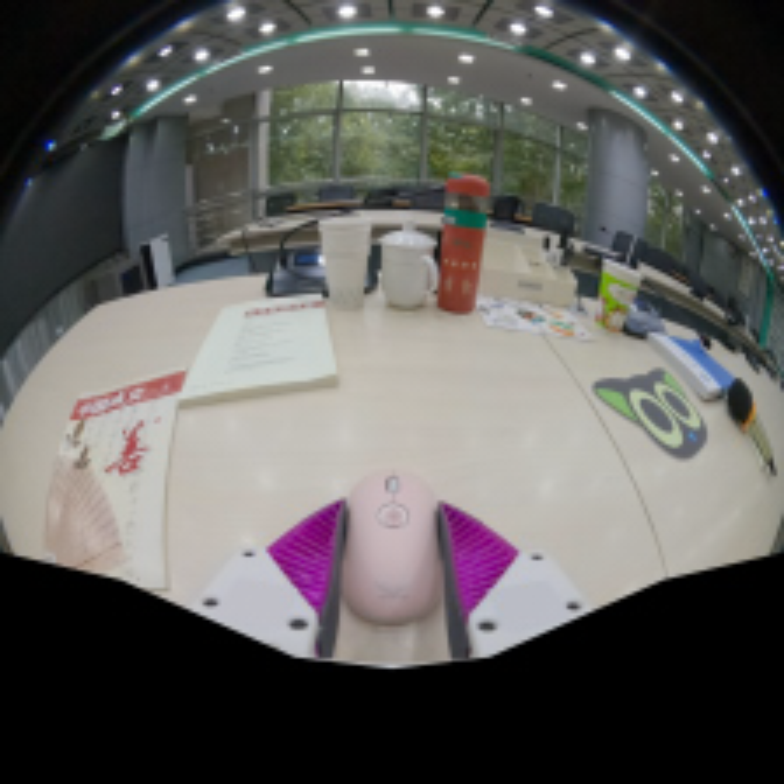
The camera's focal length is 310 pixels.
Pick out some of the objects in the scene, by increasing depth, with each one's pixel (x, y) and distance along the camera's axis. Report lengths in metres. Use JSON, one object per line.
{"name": "white paper document", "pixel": [271, 344], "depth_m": 0.354}
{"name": "red bottle", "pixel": [467, 197], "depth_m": 0.362}
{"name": "white paper cup", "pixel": [344, 243], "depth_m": 0.395}
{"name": "green snack container", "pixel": [617, 285], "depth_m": 0.401}
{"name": "white lidded mug", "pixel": [407, 257], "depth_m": 0.407}
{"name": "sticker sheet", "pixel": [498, 313], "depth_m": 0.481}
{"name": "beige box", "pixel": [512, 267], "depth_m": 0.547}

